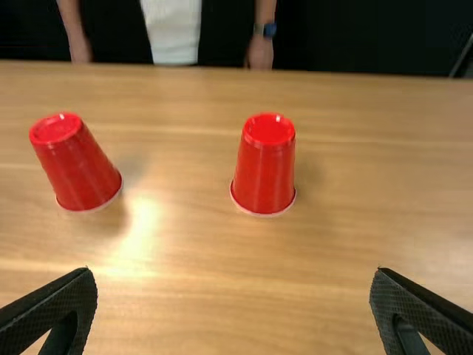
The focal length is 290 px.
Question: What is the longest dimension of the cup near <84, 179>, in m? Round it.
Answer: It comes to about 0.13 meters.

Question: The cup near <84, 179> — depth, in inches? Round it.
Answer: Around 15 inches.

